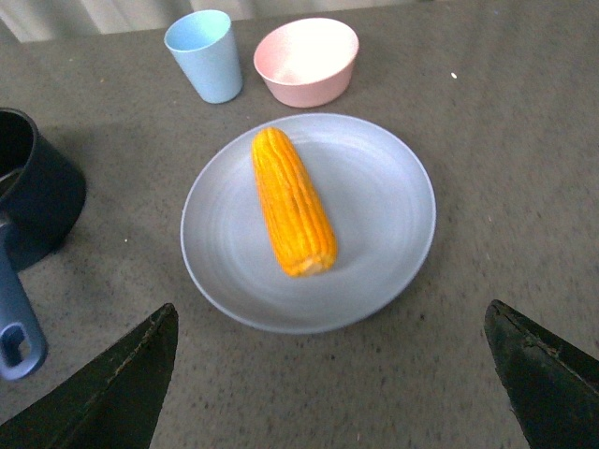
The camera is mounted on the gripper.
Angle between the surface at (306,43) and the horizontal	58°
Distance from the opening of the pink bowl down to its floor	1.7 inches
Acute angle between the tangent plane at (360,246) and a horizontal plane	0°
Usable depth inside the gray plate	1.0 inches
